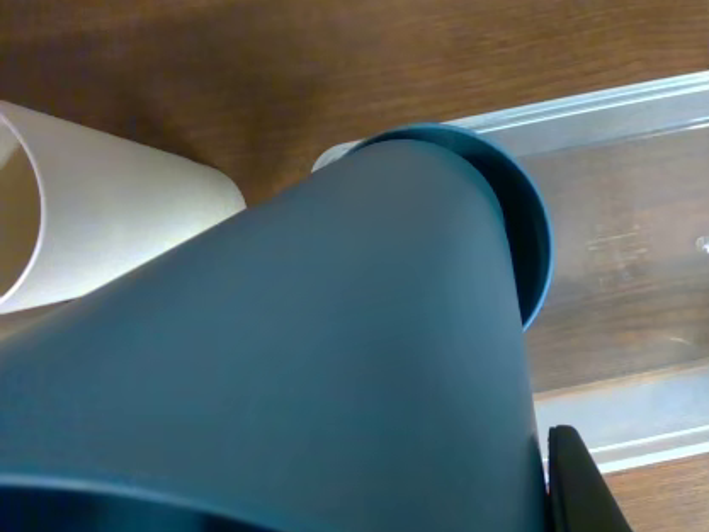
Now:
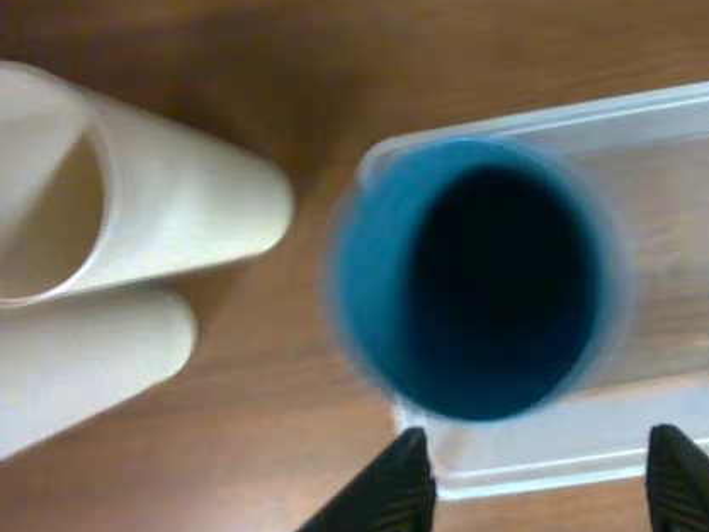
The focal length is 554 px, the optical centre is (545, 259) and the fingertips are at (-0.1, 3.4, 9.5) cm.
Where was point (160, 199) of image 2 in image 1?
[88, 211]
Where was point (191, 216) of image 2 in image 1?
[124, 228]
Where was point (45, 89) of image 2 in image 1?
out of view
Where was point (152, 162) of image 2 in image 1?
[77, 174]
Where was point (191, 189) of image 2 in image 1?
[123, 201]
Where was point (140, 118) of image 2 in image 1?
[67, 130]
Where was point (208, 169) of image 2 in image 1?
[144, 180]
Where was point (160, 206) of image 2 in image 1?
[89, 218]
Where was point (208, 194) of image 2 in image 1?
[143, 206]
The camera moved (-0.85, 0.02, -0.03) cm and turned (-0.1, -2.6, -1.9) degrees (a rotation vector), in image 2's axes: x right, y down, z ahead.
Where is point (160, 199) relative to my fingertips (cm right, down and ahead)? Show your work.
Same point in image 1: (88, 211)
Lens distortion: small, but the point shifts too little to triangulate reliably
Depth ≈ 23.4 cm
Right of the camera ≈ -16.4 cm
Down from the camera ≈ -2.6 cm
From the fingertips = (right, down, depth) - fingertips = (-16.4, -2.6, 23.4) - (-0.1, 3.4, 9.5) = (-16.3, -6.0, 13.9) cm
Between the fingers? no
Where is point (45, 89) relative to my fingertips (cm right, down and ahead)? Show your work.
Same point in image 1: out of view, so can't triangulate
Depth ≈ 21.8 cm
Right of the camera ≈ -19.9 cm
Down from the camera ≈ -6.8 cm
From the fingertips = (right, down, depth) - fingertips = (-19.9, -6.8, 21.8) - (-0.1, 3.4, 9.5) = (-19.8, -10.2, 12.3) cm
Between the fingers? no
